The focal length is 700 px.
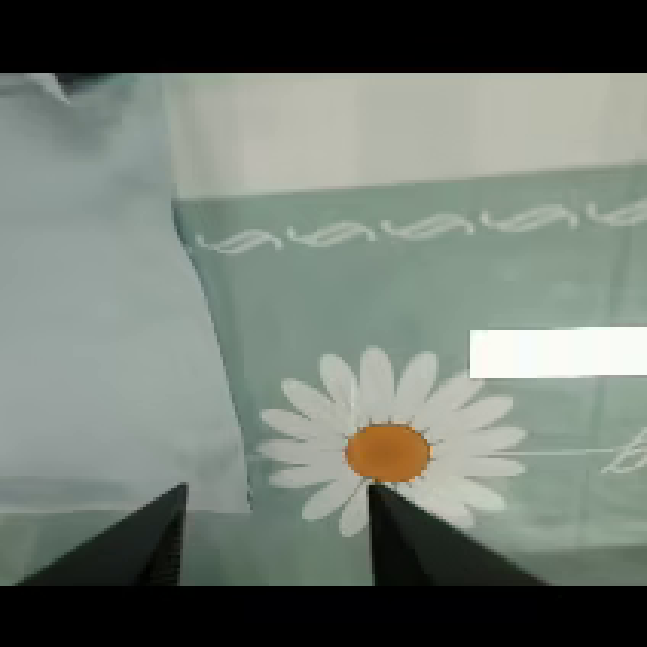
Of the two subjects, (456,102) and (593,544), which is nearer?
(456,102)

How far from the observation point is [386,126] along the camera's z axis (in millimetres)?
251

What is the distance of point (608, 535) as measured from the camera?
0.355 metres

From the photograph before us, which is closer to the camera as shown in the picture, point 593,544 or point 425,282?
point 425,282

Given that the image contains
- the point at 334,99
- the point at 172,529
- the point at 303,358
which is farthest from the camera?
the point at 303,358

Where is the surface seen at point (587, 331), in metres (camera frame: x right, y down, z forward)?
(0.107, 0.003, 0.295)

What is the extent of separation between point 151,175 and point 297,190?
0.055 m

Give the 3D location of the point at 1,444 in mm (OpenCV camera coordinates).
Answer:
(-163, 61, 342)

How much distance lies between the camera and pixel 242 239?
27.6 centimetres

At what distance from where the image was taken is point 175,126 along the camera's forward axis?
0.252m

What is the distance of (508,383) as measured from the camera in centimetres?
30.9

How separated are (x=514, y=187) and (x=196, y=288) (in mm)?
128

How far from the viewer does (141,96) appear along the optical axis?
24.6 centimetres

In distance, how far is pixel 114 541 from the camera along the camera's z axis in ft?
0.475

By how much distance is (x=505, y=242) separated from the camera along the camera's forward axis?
275 mm

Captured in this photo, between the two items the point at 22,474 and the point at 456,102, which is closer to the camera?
the point at 456,102

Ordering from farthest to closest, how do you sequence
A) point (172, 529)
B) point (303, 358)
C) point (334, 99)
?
1. point (303, 358)
2. point (334, 99)
3. point (172, 529)

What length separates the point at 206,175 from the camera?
262mm

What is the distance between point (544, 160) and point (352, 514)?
195 mm

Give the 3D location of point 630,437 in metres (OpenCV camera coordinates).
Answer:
(0.137, 0.052, 0.323)

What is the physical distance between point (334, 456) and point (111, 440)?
0.110 metres

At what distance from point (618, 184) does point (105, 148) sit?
18.5 cm

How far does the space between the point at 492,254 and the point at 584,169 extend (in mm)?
43
